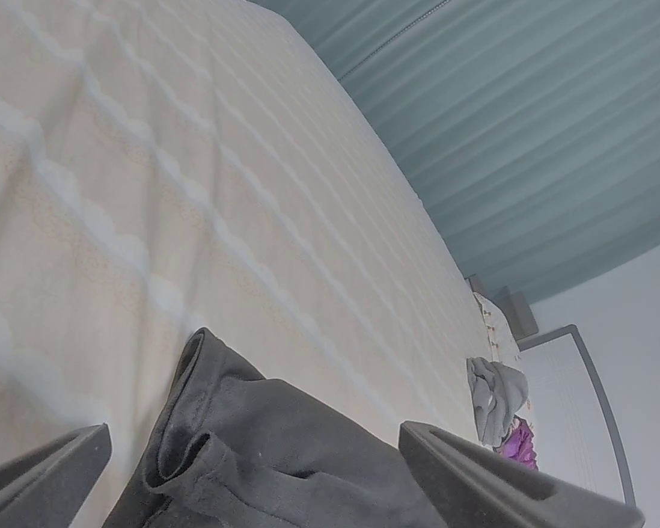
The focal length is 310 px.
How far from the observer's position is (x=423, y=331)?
53.6 centimetres

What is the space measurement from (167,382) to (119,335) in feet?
0.109

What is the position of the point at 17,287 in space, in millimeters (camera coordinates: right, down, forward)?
(-127, 8, 87)

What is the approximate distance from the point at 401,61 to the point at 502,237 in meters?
1.067

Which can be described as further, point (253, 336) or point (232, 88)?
point (232, 88)

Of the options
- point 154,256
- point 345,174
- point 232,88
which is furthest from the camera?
point 345,174

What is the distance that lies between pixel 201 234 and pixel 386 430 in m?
0.260

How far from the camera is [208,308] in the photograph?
176mm

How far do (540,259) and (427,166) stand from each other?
2.987ft

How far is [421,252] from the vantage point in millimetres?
799

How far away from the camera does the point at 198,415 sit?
0.433ft

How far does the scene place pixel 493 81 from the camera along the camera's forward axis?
51.06 inches

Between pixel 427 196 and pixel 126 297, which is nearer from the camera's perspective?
pixel 126 297

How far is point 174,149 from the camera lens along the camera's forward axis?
20.7cm

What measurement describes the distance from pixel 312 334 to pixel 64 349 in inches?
7.47

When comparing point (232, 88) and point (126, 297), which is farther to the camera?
point (232, 88)

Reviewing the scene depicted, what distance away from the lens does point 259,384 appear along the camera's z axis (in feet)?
0.544

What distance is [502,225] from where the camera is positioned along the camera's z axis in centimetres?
167.1

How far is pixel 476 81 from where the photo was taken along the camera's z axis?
1.311m

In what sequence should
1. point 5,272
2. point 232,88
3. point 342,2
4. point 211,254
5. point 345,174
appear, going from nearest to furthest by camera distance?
point 5,272
point 211,254
point 232,88
point 345,174
point 342,2

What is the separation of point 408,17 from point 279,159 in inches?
53.71

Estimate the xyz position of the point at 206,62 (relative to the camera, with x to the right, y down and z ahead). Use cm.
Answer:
(-13.6, -24.6, 31.8)

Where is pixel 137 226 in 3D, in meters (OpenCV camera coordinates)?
(-0.108, -0.023, 0.154)
